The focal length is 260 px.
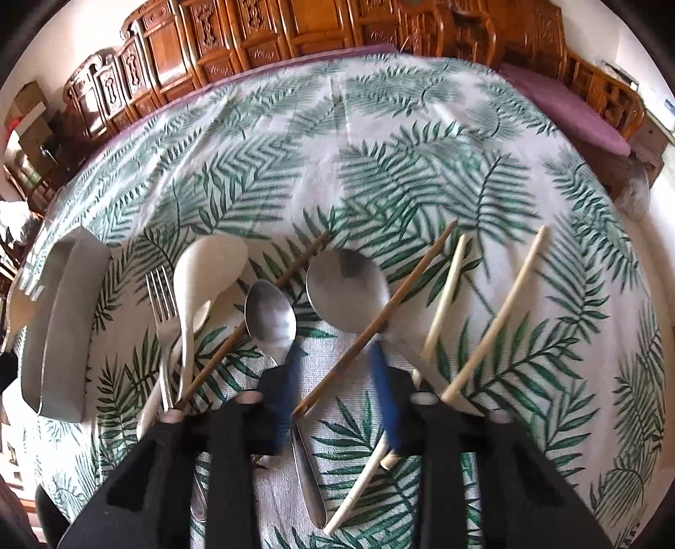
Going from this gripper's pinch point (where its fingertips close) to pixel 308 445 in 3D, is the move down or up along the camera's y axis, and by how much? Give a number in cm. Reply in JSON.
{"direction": "down", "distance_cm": 4.7}

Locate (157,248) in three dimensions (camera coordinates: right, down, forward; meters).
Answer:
(-0.165, -0.034, 0.198)

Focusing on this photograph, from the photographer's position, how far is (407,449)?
0.206 ft

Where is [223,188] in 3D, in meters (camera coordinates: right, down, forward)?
(-0.104, -0.089, 0.214)

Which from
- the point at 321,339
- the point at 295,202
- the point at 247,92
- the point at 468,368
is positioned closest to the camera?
the point at 468,368

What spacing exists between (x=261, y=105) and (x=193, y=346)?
12.92 inches

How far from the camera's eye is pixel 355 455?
11.1cm

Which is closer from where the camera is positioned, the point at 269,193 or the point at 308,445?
the point at 308,445

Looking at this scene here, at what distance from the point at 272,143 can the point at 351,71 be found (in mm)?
229

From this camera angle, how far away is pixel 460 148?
196mm

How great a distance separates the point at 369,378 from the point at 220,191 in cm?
20.2

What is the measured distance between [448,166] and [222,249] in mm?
186

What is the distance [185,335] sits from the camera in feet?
0.460

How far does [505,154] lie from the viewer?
0.615 feet

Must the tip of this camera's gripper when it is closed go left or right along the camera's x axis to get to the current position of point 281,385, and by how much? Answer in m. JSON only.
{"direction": "left", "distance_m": 0.020}

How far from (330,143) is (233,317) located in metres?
0.176

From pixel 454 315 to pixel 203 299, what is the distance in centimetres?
14.8

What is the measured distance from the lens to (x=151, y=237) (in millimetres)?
207

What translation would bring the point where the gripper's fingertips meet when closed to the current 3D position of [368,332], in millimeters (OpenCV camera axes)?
(16, -12, 5)

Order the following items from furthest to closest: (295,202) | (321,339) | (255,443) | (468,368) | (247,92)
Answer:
(247,92) → (295,202) → (321,339) → (468,368) → (255,443)

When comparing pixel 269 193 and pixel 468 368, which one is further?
pixel 269 193

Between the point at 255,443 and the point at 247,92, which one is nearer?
the point at 255,443

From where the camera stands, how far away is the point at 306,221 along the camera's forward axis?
0.179 metres

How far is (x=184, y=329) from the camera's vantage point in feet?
0.459

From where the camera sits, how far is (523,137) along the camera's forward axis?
0.199 m

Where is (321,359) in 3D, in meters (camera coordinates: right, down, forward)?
(-0.008, 0.040, 0.136)

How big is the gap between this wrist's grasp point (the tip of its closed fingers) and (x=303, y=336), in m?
0.025
